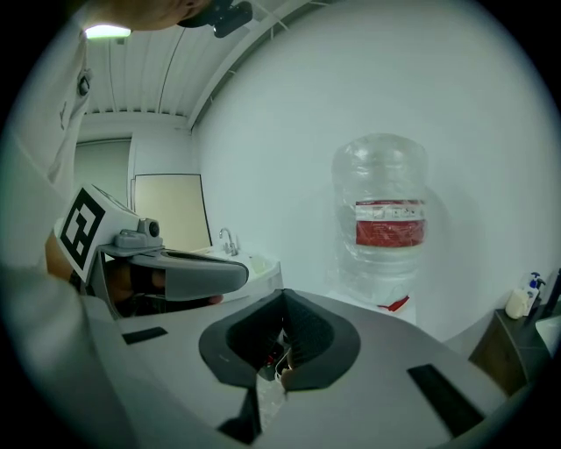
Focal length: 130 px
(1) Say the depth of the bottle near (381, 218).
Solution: Approx. 23.1 centimeters
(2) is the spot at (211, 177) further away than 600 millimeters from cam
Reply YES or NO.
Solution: YES
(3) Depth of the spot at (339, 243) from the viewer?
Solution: Approx. 33.6 centimeters
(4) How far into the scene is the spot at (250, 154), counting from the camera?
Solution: Approx. 84.9 centimeters
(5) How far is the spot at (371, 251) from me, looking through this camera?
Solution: Approx. 25.5 centimeters
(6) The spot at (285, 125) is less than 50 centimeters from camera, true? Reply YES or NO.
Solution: NO
